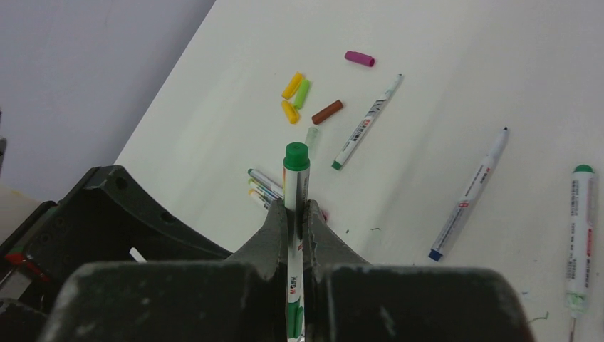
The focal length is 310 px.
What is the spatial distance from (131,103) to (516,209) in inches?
29.19

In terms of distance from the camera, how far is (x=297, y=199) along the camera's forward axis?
0.13m

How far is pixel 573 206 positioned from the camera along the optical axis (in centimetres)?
22.4

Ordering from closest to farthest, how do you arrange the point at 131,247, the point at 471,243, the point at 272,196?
the point at 131,247 < the point at 471,243 < the point at 272,196

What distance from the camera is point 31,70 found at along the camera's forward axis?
1.845 ft

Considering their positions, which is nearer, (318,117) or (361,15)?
(318,117)

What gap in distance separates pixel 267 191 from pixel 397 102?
186mm

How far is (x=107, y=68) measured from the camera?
0.64 meters

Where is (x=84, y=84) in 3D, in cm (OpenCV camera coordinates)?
(-44.2, -17.9, 62.4)

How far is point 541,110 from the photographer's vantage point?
259 mm

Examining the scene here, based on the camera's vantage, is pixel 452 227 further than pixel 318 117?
No

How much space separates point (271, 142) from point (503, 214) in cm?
28.2

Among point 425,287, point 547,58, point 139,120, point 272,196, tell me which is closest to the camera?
point 425,287

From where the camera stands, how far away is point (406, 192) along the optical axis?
0.30 metres

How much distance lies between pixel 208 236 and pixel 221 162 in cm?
11.5

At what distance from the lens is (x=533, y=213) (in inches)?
9.26

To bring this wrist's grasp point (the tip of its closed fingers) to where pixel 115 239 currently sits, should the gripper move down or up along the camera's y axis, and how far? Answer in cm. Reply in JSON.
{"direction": "down", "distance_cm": 2.1}

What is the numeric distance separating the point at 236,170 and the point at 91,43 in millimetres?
444

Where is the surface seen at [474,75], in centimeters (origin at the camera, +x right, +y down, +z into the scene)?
(17.2, -9.5, 30.2)

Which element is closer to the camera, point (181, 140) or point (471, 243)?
point (471, 243)

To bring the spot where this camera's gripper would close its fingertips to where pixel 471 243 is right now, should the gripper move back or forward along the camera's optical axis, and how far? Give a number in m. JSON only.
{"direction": "forward", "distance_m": 0.102}

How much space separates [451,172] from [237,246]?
26.1cm

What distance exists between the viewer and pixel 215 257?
0.605 ft

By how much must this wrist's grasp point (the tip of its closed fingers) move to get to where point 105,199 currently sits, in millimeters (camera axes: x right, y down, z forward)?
(-100, -2, 11)

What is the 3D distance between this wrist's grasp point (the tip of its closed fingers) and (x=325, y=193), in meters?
0.20

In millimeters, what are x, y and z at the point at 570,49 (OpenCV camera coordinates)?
(234, -106, 264)

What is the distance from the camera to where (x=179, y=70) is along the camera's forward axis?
0.67 metres
